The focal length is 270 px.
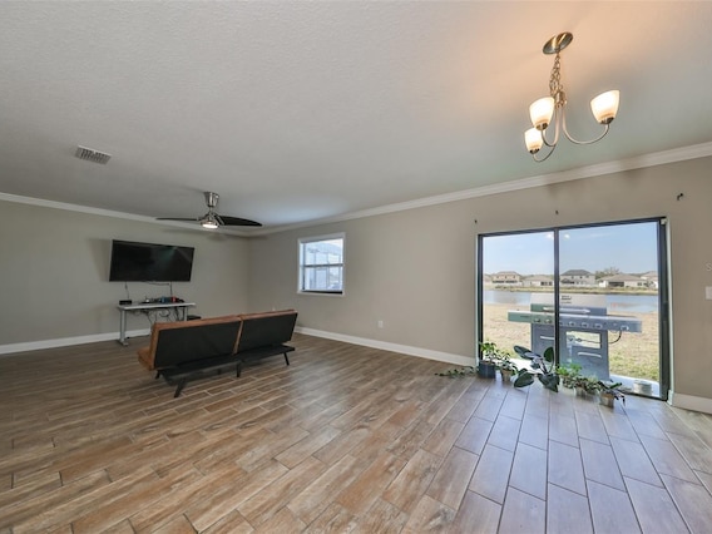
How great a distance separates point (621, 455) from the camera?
206 cm

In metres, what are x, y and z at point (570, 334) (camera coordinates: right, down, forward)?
(2.75, 0.86, 3.49)

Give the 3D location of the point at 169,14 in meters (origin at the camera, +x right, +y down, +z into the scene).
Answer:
(-0.96, -1.29, 1.34)

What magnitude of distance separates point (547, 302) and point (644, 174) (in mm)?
1751

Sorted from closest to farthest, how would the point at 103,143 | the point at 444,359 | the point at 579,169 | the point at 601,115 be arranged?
1. the point at 601,115
2. the point at 103,143
3. the point at 579,169
4. the point at 444,359

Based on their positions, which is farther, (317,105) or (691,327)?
(691,327)

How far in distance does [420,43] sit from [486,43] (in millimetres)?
380

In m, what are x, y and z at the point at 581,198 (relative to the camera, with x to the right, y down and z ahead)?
(2.80, -0.85, 3.39)

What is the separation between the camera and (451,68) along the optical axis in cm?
173

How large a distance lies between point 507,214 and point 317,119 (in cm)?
301

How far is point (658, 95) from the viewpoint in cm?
204

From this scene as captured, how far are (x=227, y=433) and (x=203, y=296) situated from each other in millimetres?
5373

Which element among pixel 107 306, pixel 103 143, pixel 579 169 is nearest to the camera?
pixel 103 143

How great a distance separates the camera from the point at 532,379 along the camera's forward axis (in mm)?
3292

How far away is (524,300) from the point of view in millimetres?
3826

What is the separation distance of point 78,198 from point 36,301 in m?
1.95

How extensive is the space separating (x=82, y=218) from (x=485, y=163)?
278 inches

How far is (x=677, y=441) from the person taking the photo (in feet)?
7.35

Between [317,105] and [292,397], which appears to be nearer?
[317,105]

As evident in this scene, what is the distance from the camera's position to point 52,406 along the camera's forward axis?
259cm

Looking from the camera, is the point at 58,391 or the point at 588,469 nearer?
the point at 588,469

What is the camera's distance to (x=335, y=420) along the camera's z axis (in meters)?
2.48

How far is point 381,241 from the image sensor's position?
511 cm
